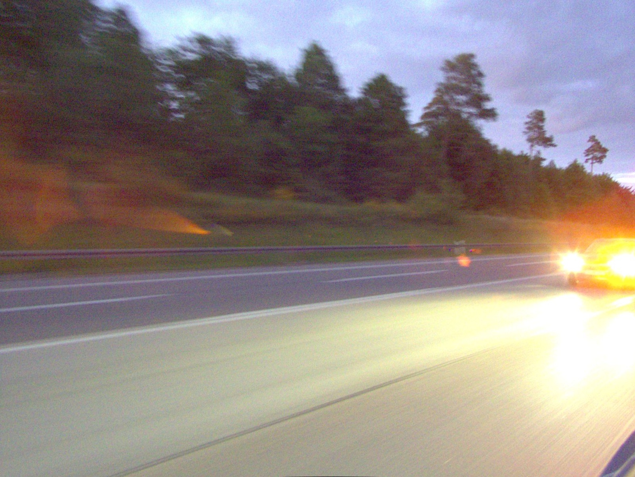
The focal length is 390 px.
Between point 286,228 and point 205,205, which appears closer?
point 205,205

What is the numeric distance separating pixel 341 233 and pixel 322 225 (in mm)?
1386

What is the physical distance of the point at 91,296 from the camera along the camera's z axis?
9.59 meters

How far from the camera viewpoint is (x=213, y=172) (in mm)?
33051

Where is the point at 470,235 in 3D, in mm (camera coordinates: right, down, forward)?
(14859, -300, 37710)

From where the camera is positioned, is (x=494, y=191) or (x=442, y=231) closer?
(x=442, y=231)

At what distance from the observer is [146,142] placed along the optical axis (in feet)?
110

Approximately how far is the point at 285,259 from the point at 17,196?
12.4 metres

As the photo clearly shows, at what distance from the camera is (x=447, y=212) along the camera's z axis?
3875 cm

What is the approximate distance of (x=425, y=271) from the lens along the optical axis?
52.4 ft

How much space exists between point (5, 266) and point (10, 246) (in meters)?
2.64

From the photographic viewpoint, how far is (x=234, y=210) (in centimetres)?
2434

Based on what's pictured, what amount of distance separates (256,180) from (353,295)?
2499 centimetres

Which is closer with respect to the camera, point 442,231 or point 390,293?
point 390,293

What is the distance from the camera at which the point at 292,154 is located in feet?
126

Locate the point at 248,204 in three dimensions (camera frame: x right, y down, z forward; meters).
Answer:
(-4.35, -2.04, 25.12)

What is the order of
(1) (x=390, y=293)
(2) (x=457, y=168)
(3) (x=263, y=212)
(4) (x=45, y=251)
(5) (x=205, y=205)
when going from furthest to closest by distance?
(2) (x=457, y=168), (3) (x=263, y=212), (5) (x=205, y=205), (4) (x=45, y=251), (1) (x=390, y=293)

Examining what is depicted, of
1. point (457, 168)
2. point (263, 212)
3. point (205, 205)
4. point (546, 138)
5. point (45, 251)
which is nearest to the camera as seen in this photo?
point (45, 251)

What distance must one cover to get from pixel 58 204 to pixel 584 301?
21.1 metres

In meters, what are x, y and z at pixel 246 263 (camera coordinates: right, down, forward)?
(-3.27, 1.11, 18.38)

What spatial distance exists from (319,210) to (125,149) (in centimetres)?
1495

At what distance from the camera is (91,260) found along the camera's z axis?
15.9 meters

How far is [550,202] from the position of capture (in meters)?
75.7
